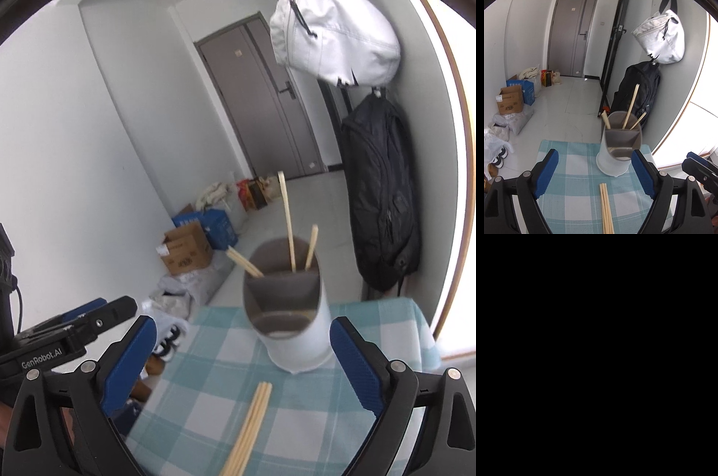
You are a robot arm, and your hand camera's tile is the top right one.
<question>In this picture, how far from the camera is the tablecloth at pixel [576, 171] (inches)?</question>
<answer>12.2</answer>
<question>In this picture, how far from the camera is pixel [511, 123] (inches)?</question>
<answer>29.5</answer>
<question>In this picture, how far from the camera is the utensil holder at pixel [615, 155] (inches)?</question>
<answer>11.0</answer>
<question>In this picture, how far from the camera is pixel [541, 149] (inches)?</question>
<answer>13.3</answer>
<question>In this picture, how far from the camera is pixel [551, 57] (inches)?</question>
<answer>78.9</answer>
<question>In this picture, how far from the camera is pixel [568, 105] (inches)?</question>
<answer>53.5</answer>
